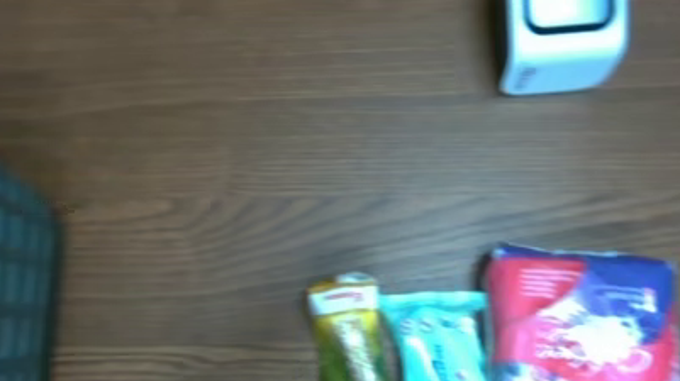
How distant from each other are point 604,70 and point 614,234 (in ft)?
0.442

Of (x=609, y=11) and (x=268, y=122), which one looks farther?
(x=268, y=122)

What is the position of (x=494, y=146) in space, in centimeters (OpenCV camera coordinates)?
(13.2, -3.7, 47.3)

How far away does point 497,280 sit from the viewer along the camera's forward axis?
402 mm

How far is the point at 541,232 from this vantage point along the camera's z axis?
1.488 feet

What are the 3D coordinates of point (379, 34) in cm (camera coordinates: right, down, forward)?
(3.5, -13.8, 50.1)

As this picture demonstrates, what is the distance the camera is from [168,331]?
0.445 metres

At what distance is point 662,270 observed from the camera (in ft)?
1.290

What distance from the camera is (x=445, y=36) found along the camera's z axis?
19.63 inches

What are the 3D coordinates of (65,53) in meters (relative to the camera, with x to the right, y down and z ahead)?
(-0.248, -0.124, 0.508)

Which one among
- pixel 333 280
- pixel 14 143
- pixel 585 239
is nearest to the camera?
pixel 333 280

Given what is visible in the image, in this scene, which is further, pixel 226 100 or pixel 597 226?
pixel 226 100

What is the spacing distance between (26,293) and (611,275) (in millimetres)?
416

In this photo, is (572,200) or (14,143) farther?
(14,143)

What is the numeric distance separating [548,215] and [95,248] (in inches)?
15.01

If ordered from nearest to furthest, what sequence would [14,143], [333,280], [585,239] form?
1. [333,280]
2. [585,239]
3. [14,143]

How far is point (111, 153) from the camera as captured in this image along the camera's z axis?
48.4 cm

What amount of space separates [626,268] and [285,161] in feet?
0.918

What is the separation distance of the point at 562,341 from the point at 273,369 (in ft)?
0.722

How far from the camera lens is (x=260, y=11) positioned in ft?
1.677

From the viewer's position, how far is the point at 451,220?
1.505 ft

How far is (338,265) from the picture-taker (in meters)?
0.454

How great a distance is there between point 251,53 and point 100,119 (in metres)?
0.145
